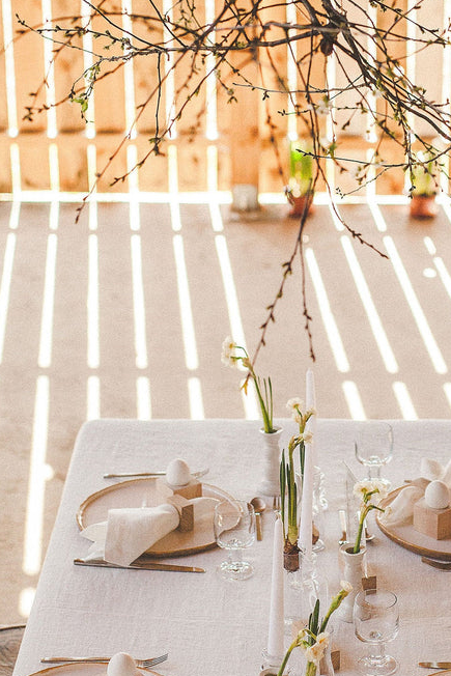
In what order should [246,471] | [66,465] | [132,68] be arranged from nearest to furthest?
1. [246,471]
2. [66,465]
3. [132,68]

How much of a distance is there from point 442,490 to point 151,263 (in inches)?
150

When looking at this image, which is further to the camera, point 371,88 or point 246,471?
point 246,471

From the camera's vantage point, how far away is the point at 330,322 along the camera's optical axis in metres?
5.68

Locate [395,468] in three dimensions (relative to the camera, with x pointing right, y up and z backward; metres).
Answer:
(0.38, -0.29, -2.97)

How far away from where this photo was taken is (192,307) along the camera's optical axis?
5.87 meters

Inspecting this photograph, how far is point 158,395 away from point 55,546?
2.41 meters

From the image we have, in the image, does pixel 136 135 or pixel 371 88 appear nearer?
pixel 371 88

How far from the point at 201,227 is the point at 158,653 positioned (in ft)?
14.8

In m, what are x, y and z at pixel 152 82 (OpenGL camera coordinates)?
(-0.38, 1.33, -7.00)

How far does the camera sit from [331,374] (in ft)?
17.2

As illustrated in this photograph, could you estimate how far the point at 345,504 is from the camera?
110 inches

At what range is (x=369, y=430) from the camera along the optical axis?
3.04m

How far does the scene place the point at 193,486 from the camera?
2832mm

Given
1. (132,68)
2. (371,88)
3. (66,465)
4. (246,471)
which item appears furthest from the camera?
(132,68)

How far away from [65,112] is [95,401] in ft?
7.71

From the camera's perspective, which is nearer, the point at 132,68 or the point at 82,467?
the point at 82,467

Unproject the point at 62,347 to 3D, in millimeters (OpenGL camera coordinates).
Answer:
(-664, -40, -5530)

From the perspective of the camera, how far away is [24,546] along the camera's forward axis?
4203 millimetres

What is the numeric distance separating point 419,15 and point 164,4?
4.40 feet

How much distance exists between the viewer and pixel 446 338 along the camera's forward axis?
554 centimetres

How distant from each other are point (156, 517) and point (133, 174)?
16.3 feet

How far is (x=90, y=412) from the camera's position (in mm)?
4996
